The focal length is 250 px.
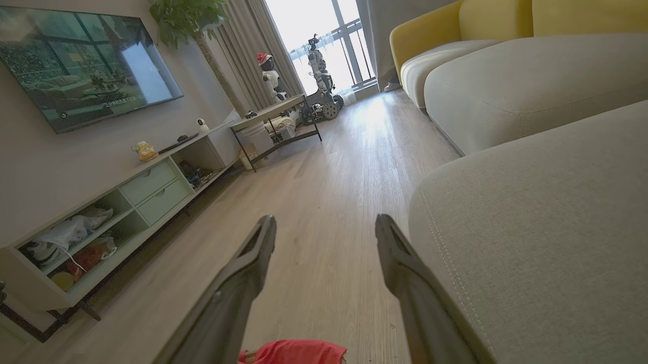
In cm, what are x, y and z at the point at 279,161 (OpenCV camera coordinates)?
(-41.7, -19.4, 240.0)

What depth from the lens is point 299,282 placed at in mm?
860

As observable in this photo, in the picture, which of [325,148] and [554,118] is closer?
[554,118]

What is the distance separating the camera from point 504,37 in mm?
1538

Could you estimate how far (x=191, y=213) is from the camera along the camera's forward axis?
209.3 centimetres

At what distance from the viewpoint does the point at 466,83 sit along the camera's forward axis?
3.091ft

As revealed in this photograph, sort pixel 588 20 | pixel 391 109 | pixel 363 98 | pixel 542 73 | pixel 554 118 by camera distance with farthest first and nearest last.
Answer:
pixel 363 98, pixel 391 109, pixel 588 20, pixel 542 73, pixel 554 118

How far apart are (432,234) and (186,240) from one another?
5.370 feet

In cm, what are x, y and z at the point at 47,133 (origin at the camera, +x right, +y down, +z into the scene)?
(-163.3, -29.1, 143.3)

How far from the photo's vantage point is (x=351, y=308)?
69.0cm

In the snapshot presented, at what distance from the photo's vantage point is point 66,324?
1.276 meters

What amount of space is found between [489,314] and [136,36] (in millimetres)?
2951

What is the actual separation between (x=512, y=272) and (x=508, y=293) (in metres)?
0.023

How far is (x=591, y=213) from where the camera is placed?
24.5 centimetres

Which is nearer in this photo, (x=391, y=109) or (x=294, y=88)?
(x=391, y=109)

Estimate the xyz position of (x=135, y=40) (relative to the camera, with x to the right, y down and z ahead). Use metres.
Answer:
(-1.611, -1.226, 2.120)

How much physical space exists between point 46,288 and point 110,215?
456 millimetres

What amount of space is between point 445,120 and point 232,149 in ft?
6.279

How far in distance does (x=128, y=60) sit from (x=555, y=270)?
273.6 centimetres

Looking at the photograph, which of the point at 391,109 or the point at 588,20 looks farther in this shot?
the point at 391,109

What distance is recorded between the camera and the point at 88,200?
1328 millimetres

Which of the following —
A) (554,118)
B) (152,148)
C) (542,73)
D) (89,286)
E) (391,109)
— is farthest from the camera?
(391,109)

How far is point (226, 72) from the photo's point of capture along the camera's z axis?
3175mm
